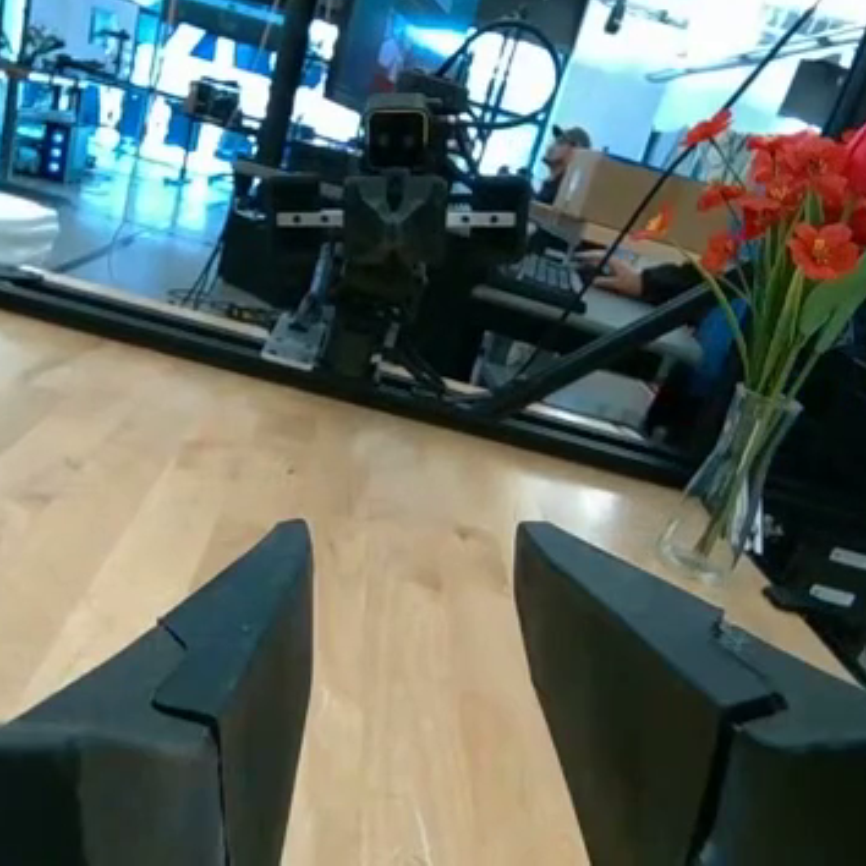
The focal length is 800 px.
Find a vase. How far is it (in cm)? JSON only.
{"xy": [713, 524], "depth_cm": 58.5}
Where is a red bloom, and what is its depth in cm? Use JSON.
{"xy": [828, 253], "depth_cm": 43.4}
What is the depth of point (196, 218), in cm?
462.9
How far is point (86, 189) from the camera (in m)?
4.60
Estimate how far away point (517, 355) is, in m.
1.30
